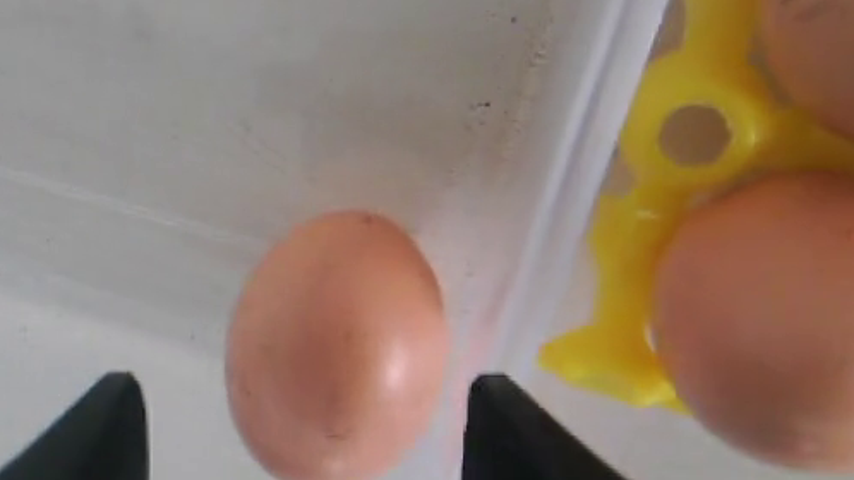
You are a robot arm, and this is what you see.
Question: Gripper-to-yellow tray near x=626, y=261 alignment offset, please. Answer in a sentence.
Answer: Translate 5.0 centimeters right and 1.7 centimeters up.

Question: What's the z-distance of the yellow tray near x=626, y=261 from the camera? Tell me briefly.
Answer: Approximately 13.6 centimeters.

